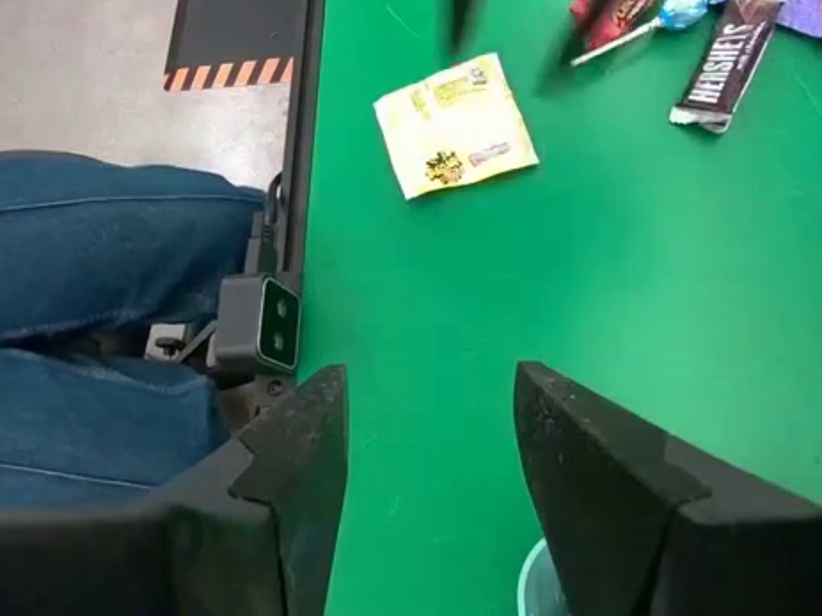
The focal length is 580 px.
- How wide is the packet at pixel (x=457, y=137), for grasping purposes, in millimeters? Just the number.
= 78
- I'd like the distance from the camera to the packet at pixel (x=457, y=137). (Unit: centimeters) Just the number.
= 33.9
